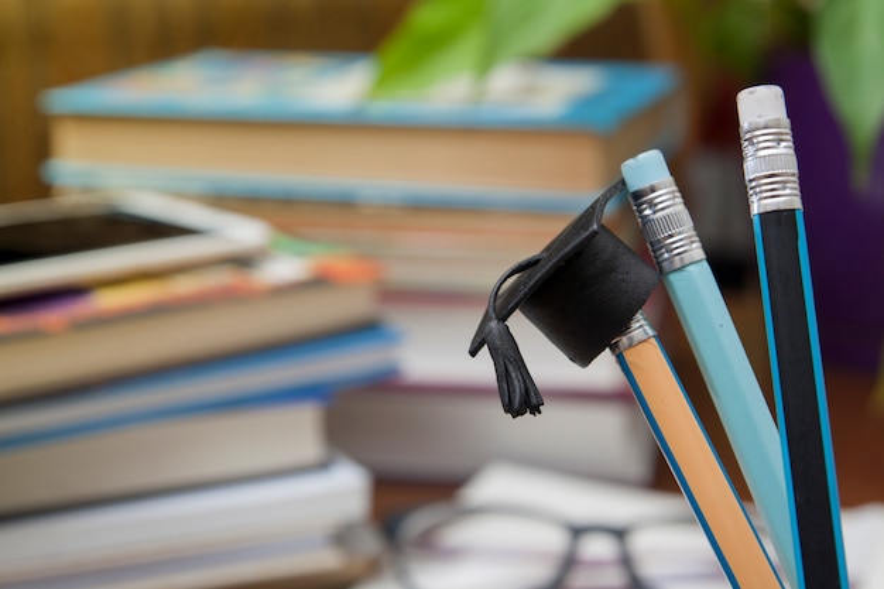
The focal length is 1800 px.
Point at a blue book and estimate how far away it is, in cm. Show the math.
Pixel: (362, 134)
Endpoints: (51, 129), (684, 129)
Size in pixels = 684 - 51 = 633 px
Physical size ≈ 22.7 cm
Depth = focal length × physical size / size in pixels = 1800 × 22.7 / 633 = 64.5 cm
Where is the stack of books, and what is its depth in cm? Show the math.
Pixel: (403, 218)
Endpoints: (58, 88), (651, 444)
Size in pixels = √((651 - 58)² + (444 - 88)²) = 692 px
Physical size ≈ 24.3 cm
Depth = focal length × physical size / size in pixels = 1800 × 24.3 / 692 = 63.2 cm
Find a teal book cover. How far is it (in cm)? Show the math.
Pixel: (350, 88)
Endpoints: (45, 93), (667, 93)
Size in pixels = 667 - 45 = 622 px
Physical size ≈ 23.1 cm
Depth = focal length × physical size / size in pixels = 1800 × 23.1 / 622 = 66.8 cm
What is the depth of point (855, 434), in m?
0.657
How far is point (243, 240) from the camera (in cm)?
56.0
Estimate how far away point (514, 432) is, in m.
0.617
